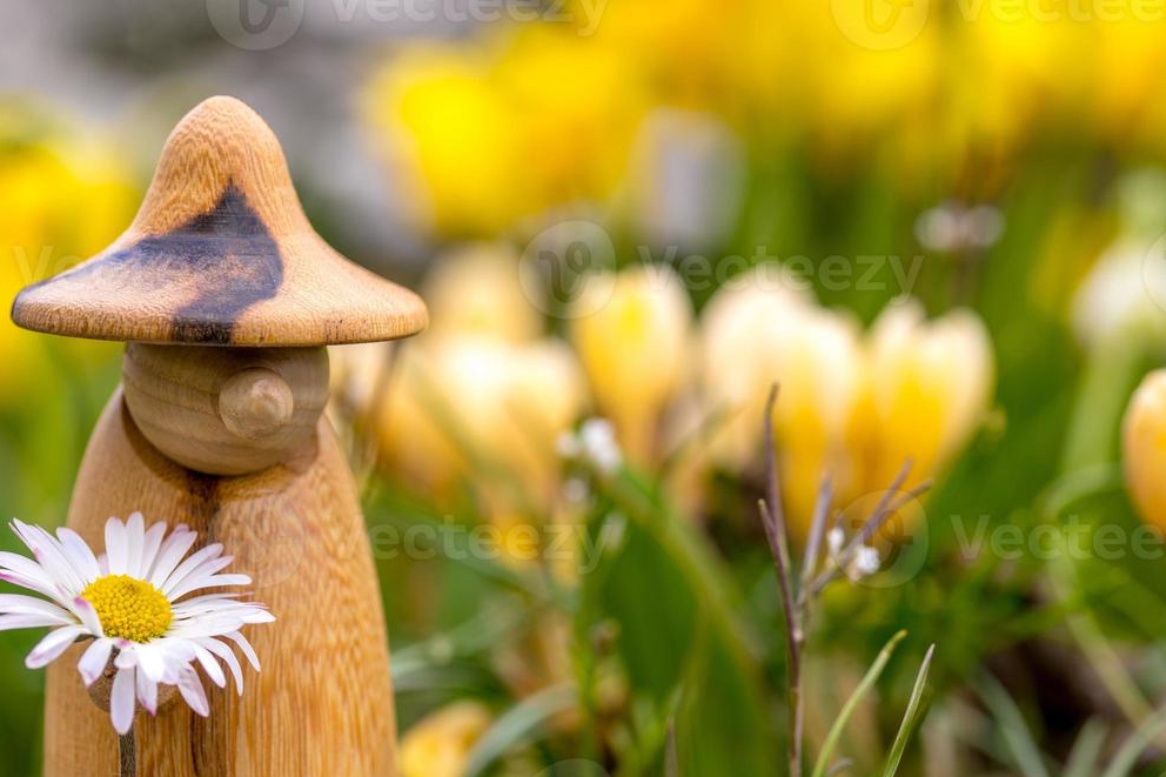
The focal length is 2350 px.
I'd like the real length of the wooden hat, please. Reply in plain English.
In real life, the wooden hat is about 4.0 centimeters long.
